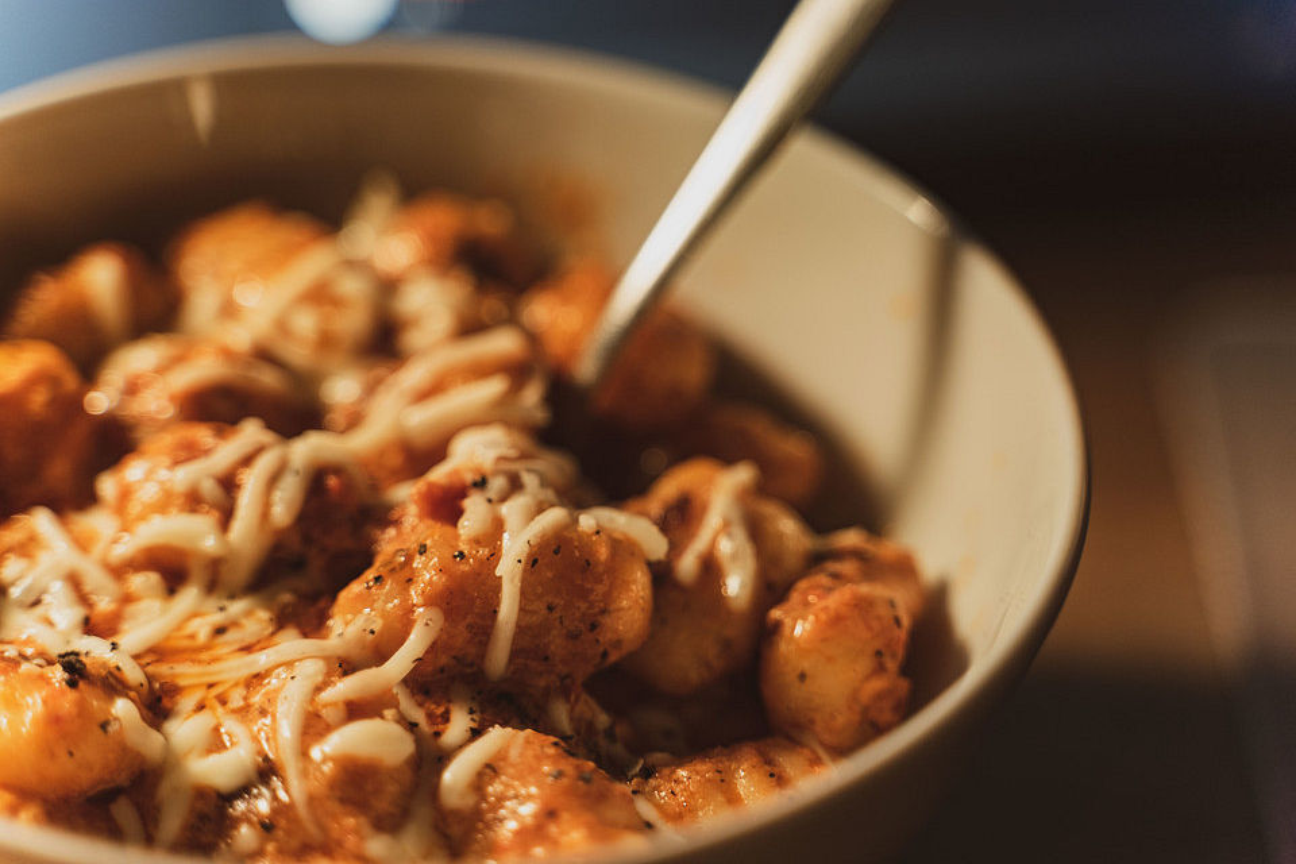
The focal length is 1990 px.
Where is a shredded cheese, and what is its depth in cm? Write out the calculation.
Position in the image: (293, 733)
Endpoints: (299, 663), (307, 829)
Size in pixels = √((307 − 299)² + (829 − 663)²) = 166 px
Real size ≈ 1.6 cm
Distance from the camera = focal length × real size / size in pixels = 1990 × 1.6 / 166 = 19.2 cm
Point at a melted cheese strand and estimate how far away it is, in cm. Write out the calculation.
Position in the image: (267, 656)
Endpoints: (154, 672), (373, 624)
Size in pixels = √((373 − 154)² + (672 − 624)²) = 224 px
Real size ≈ 2.3 cm
Distance from the camera = focal length × real size / size in pixels = 1990 × 2.3 / 224 = 20.4 cm
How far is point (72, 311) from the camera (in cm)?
25.7
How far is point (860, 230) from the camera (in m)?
0.267
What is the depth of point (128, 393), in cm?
24.5
